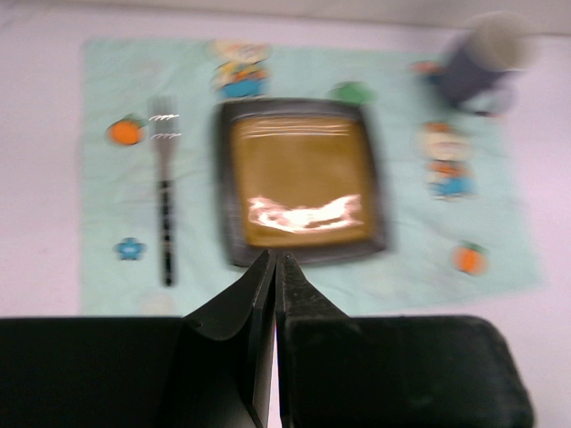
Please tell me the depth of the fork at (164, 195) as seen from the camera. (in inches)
about 16 in
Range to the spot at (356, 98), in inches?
about 20 in
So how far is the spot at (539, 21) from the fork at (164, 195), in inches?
about 25 in
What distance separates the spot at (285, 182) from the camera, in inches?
about 17 in
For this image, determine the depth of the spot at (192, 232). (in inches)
about 16 in
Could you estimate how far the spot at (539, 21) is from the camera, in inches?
about 22 in
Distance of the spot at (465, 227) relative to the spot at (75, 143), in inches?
about 20 in
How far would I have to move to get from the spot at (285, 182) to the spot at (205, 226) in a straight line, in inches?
about 4 in
